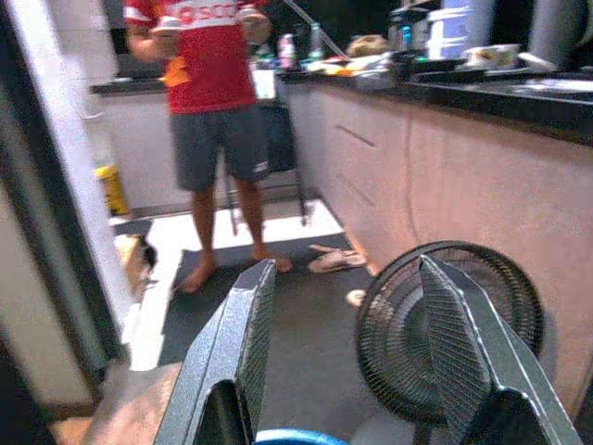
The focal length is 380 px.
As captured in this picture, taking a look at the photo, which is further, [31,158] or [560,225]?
[31,158]

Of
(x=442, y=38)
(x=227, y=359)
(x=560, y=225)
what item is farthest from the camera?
(x=442, y=38)

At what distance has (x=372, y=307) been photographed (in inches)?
25.00

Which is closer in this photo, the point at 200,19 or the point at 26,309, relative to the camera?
the point at 26,309

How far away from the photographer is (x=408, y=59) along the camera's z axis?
1120 mm

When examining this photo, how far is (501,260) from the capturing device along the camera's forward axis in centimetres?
64.0

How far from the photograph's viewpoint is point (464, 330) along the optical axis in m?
0.08

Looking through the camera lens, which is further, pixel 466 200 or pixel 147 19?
pixel 147 19

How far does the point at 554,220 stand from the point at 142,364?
44.20 inches

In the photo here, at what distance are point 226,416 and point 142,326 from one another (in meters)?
1.37

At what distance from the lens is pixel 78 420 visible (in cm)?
99.1

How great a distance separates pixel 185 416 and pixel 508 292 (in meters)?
0.69

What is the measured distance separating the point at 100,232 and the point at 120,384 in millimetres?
434

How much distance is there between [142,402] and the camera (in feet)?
3.35

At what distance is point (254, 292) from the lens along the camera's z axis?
8.9cm

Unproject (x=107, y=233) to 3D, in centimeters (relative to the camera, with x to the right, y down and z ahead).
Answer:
(-57.6, 3.4, 111.5)

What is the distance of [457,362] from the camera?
8.1 cm

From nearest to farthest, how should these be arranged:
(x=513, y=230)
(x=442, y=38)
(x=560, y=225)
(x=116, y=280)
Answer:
(x=560, y=225), (x=513, y=230), (x=116, y=280), (x=442, y=38)

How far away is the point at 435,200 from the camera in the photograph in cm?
101.3

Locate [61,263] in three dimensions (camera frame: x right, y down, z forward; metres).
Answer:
(-0.587, 0.103, 0.919)

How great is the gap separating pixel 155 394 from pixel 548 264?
39.51 inches

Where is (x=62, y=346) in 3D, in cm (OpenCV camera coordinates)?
(-57.8, 30.0, 90.9)

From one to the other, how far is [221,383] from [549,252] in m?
0.74
